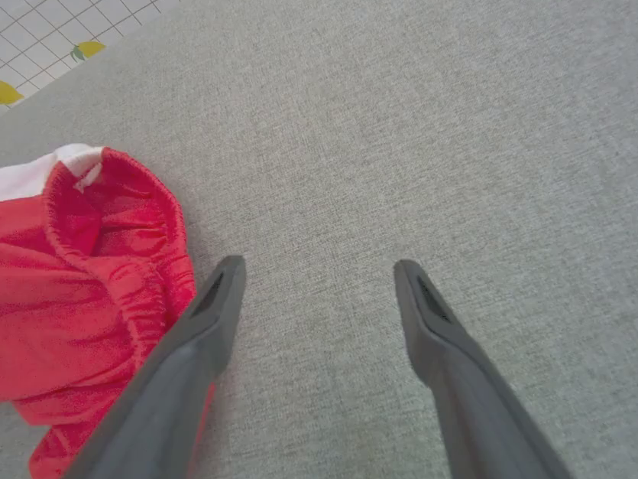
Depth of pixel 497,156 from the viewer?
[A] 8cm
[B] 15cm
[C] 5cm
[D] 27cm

B

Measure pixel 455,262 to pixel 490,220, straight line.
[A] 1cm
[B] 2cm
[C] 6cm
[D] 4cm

B

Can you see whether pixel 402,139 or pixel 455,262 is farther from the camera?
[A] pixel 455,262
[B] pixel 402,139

B

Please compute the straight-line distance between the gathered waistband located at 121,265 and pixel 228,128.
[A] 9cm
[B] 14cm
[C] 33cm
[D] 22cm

A

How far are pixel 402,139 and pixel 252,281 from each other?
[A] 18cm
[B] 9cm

B

